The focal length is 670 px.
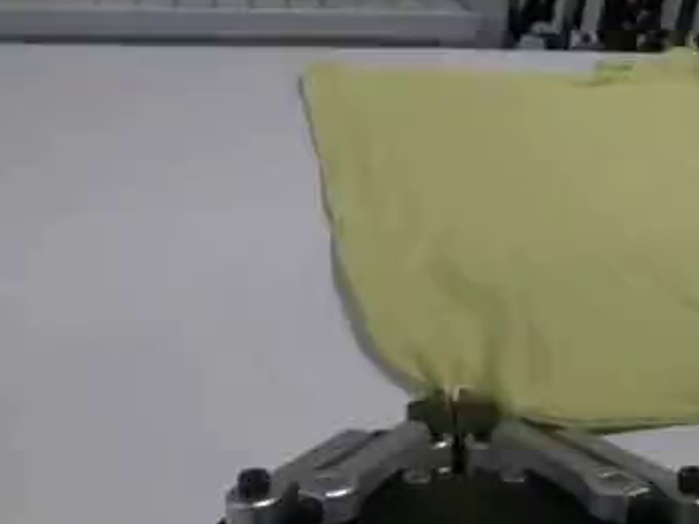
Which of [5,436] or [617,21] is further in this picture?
[617,21]

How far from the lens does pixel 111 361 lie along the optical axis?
248 mm

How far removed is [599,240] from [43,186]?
0.293m

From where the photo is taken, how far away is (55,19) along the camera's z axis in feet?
3.230

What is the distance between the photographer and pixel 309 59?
60.2 cm

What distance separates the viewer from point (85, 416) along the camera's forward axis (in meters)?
0.225

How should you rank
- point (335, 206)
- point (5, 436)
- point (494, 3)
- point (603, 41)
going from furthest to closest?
point (603, 41) → point (494, 3) → point (335, 206) → point (5, 436)

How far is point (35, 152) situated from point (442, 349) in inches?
11.22

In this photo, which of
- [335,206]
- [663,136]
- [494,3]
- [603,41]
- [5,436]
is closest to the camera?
[5,436]

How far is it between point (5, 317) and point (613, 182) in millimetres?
324

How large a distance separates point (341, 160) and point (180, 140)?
0.106 m

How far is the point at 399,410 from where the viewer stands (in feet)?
0.748

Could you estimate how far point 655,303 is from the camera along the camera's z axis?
11.02 inches

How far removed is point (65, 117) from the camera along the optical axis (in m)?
0.457

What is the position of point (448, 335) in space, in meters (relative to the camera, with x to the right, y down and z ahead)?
(0.039, 0.029, 0.260)

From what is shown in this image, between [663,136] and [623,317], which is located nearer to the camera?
[623,317]

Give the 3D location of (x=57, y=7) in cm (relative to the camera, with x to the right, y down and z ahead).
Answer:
(-42.1, -37.0, 99.6)

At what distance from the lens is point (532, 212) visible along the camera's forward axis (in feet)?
1.158

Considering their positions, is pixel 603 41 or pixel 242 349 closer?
pixel 242 349

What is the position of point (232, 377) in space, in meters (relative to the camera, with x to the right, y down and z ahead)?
(-0.040, 0.041, 0.241)

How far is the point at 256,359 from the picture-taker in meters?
0.249

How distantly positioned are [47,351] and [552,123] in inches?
14.48

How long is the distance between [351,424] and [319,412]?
1.2 cm
